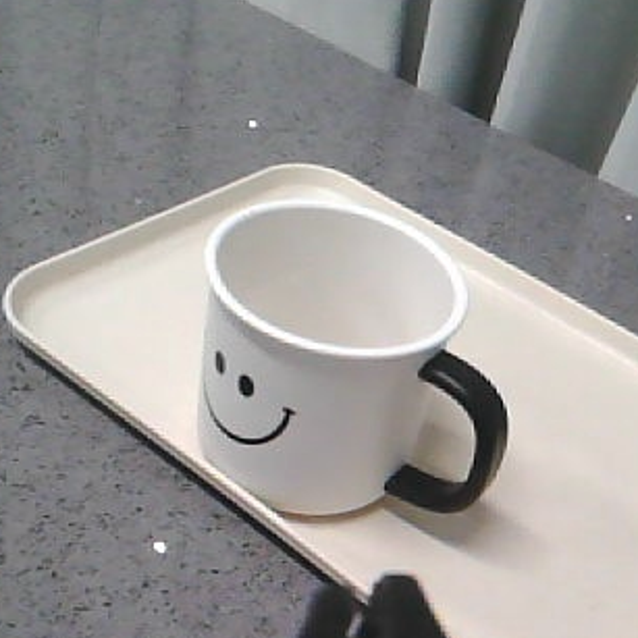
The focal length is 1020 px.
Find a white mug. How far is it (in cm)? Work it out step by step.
Location: (337, 304)
Edge pixels: (347, 509), (363, 208)
Apparent span = sqrt((363 - 347)**2 + (509 - 208)**2) = 301 px
Actual span ~ 11.4 cm
Distance = focal length * actual span / apparent span = 1020 * 11.4 / 301 = 38.6 cm
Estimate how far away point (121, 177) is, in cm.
55.0
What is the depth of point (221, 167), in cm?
57.9
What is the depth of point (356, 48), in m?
0.725
